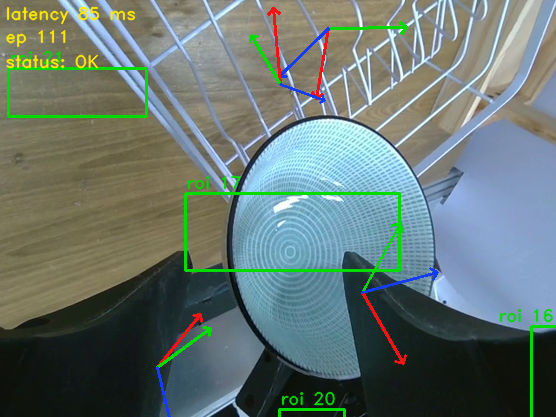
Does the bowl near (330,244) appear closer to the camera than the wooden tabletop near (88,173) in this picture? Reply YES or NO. YES.
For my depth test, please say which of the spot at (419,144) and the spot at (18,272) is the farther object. spot at (419,144)
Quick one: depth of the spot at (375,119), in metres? 0.437
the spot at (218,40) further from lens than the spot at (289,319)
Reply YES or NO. YES.
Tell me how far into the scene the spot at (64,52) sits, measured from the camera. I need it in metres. 0.200
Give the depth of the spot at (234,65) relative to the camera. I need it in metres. 0.267
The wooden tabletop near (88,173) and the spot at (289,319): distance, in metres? 0.197
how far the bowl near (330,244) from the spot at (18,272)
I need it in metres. 0.262
